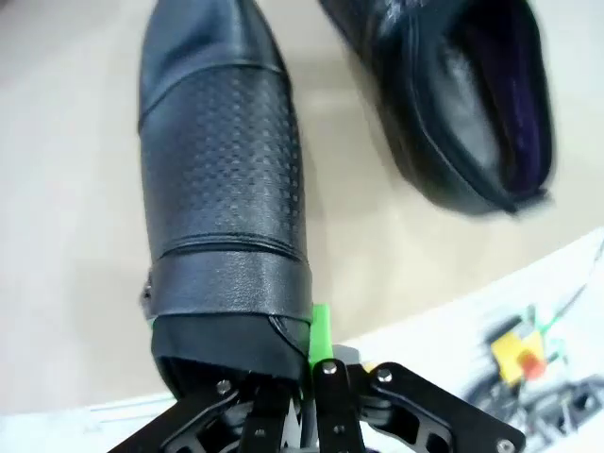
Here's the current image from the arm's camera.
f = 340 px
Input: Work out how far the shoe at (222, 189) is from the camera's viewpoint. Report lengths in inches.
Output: Around 4.8 inches
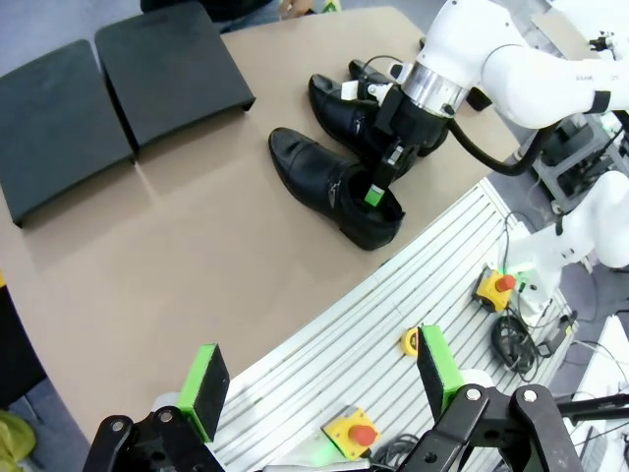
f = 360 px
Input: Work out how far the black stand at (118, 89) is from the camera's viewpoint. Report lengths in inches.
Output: Around 18.2 inches
